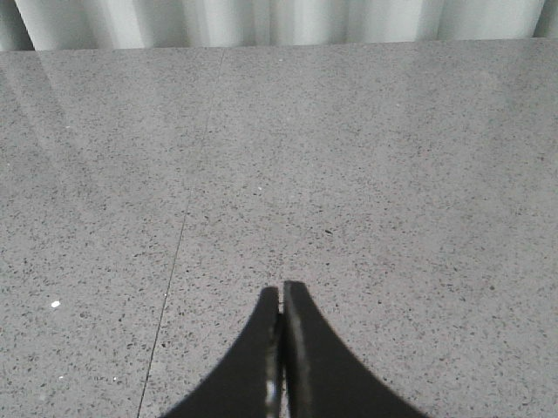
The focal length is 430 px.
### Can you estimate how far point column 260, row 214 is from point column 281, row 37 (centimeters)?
Approximately 36.1 centimeters.

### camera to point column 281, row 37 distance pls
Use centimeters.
Approximately 63.3 centimeters.

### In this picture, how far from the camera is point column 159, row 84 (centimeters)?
Approximately 55.0 centimeters.

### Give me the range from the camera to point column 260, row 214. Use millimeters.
Approximately 374 millimeters.

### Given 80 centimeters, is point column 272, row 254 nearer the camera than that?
Yes.

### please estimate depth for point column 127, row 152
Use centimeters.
Approximately 44.6 centimeters.

